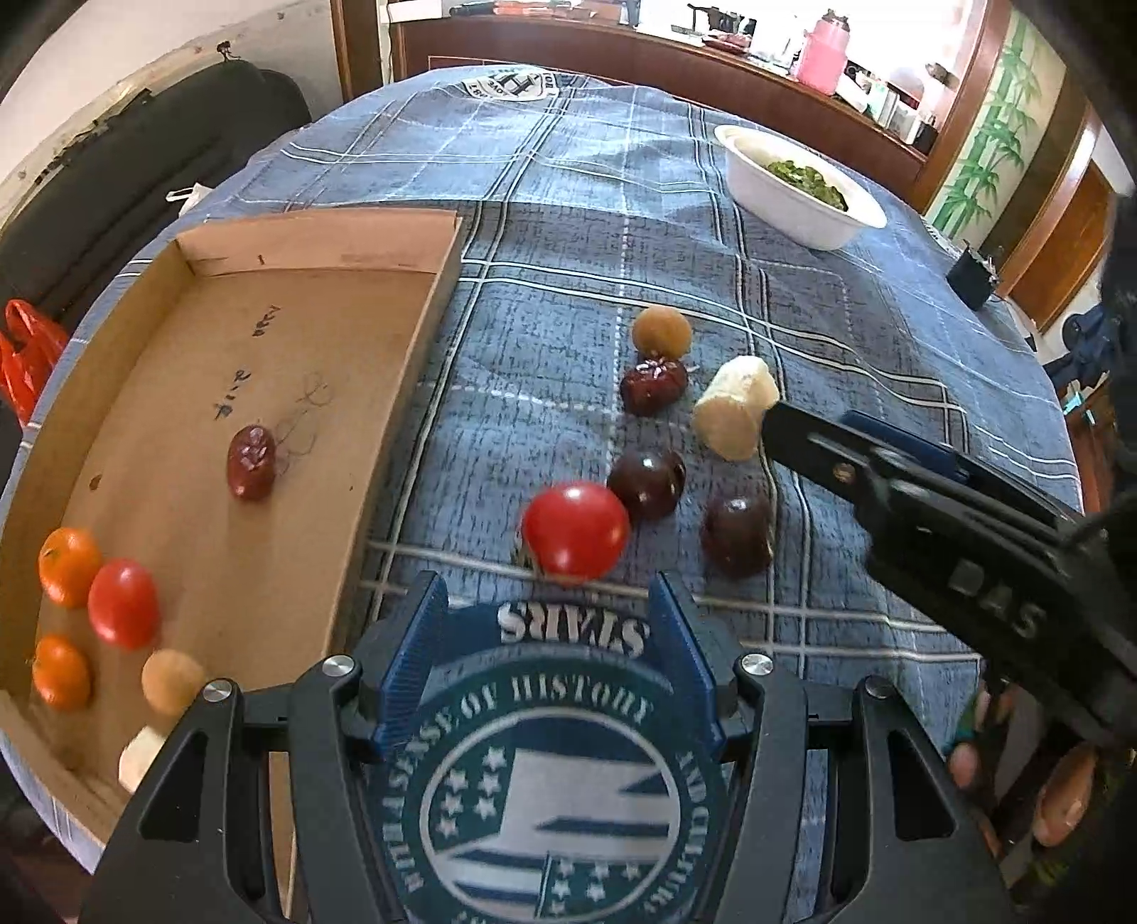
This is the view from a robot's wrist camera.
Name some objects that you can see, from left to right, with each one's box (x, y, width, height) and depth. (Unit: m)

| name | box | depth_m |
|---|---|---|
| red date | [227, 424, 49, 77] | 0.133 |
| red tomato | [521, 482, 109, 101] | 0.127 |
| dark purple fruit | [607, 451, 79, 71] | 0.140 |
| dark purple fruit | [620, 359, 68, 57] | 0.167 |
| brown round longan | [631, 305, 61, 55] | 0.178 |
| white banana piece | [691, 355, 89, 106] | 0.156 |
| dark purple fruit | [701, 494, 71, 85] | 0.136 |
| white bowl | [715, 125, 172, 125] | 0.231 |

